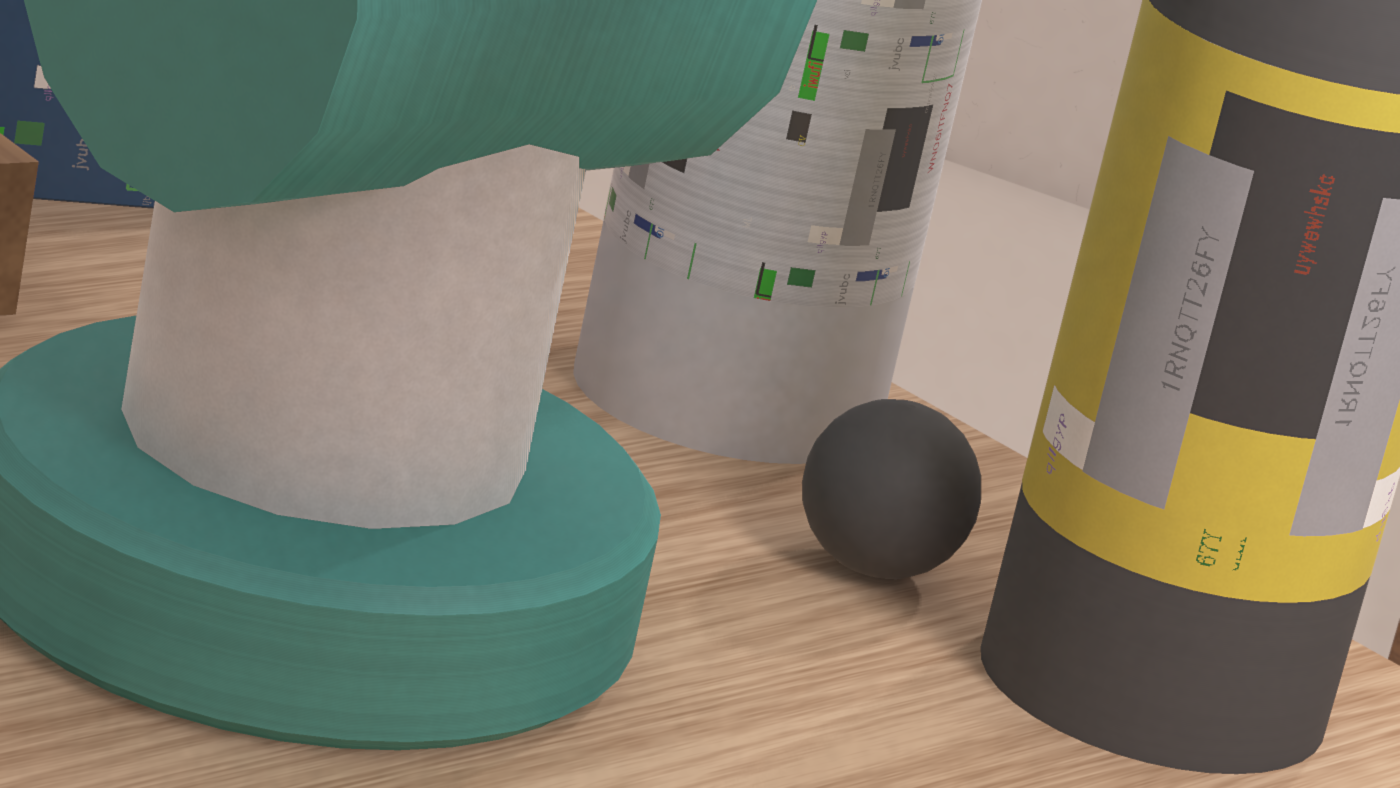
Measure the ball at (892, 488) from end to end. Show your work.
True size: about 3.9 cm
Edges: (892, 399), (892, 578)
Apparent size = 578 - 399 = 179 px
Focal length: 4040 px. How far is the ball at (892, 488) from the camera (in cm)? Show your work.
Depth = focal length * true size / apparent size = 4040 * 3.9 / 179 = 88.0 cm
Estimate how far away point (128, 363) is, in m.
0.833
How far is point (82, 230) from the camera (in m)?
0.998
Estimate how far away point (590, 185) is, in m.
3.807
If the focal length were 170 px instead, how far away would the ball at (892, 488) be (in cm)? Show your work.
Depth = focal length * true size / apparent size = 170 * 3.9 / 179 = 3.7 cm
